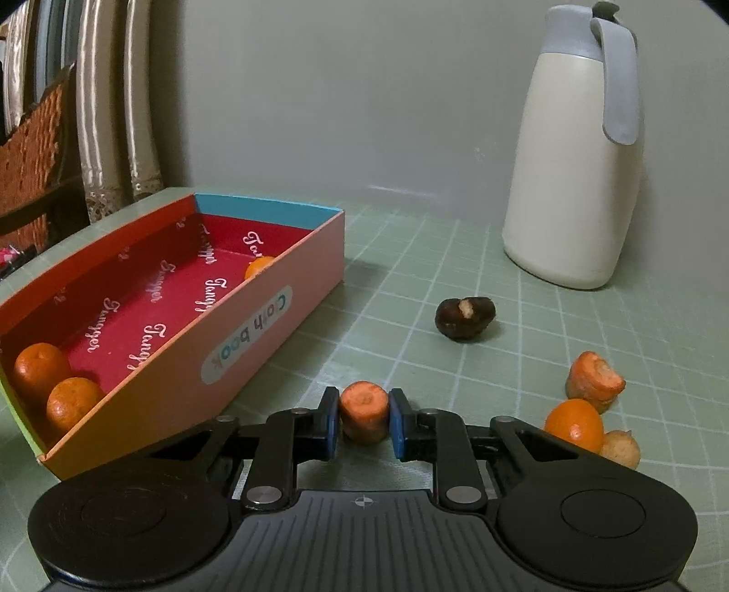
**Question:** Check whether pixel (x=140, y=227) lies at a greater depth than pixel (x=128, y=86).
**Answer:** No.

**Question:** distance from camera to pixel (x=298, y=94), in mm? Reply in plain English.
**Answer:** Maybe 430 millimetres.

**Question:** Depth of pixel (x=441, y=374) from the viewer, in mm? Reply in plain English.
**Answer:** Roughly 192 millimetres from the viewpoint.

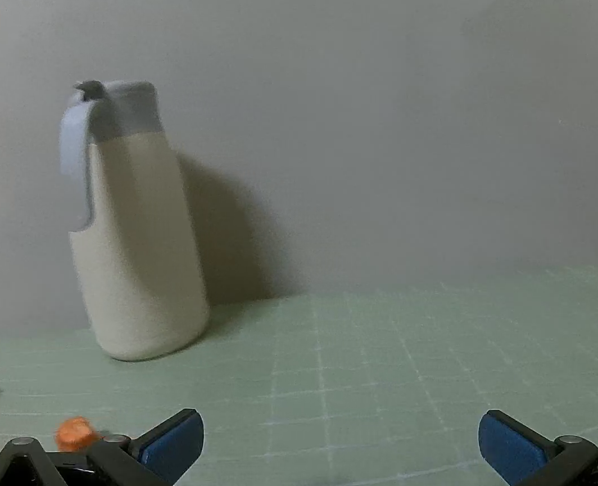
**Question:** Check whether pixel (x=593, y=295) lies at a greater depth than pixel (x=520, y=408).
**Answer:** Yes.

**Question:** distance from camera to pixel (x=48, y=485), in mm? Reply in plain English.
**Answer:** Maybe 59 millimetres.

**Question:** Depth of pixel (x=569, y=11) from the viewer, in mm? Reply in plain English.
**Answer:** Roughly 424 millimetres from the viewpoint.

